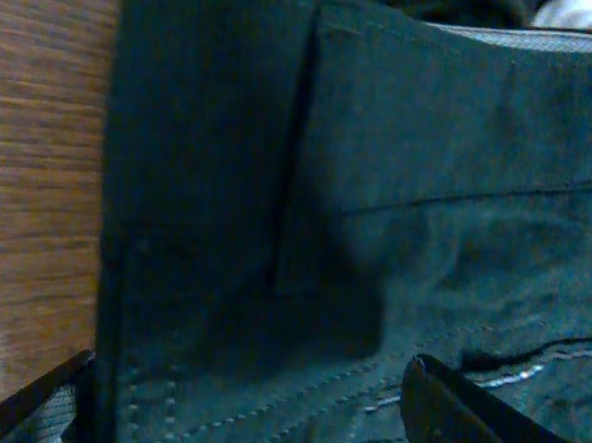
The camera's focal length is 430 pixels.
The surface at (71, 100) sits 0.093 m from the camera.
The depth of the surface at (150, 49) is 0.103 m.
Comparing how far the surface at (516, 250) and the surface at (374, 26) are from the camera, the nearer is the surface at (374, 26).
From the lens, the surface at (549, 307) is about 0.252 m away.
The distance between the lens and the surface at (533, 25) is 0.182 m.
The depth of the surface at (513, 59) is 0.176 m.
